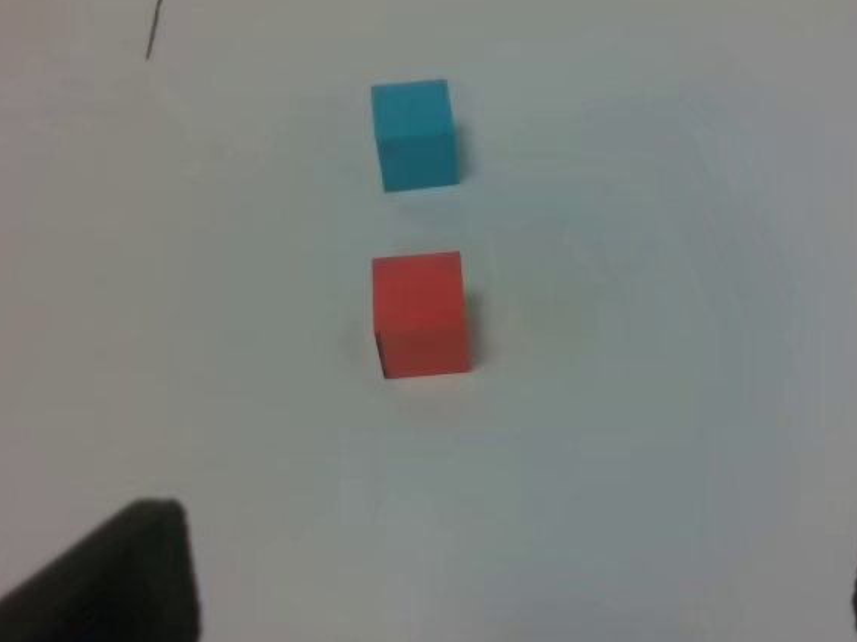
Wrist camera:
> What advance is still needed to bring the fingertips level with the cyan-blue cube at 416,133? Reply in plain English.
360 millimeters forward.
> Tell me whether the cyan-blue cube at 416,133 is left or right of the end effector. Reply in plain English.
I'm going with left.
